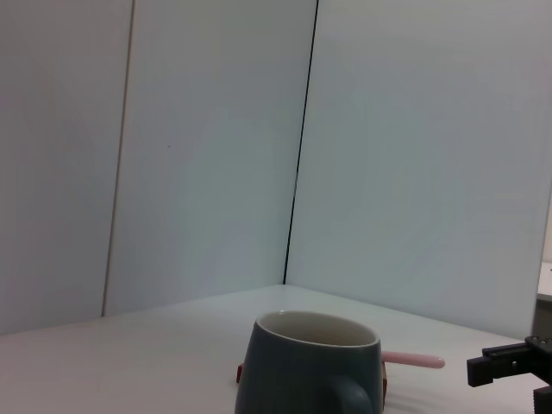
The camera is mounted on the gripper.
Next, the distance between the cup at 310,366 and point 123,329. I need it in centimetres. 34.8
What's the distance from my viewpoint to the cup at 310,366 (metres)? 0.288
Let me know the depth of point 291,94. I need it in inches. 35.2
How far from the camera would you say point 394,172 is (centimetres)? 85.7
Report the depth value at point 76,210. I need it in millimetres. 567
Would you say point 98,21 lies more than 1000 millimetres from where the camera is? No.
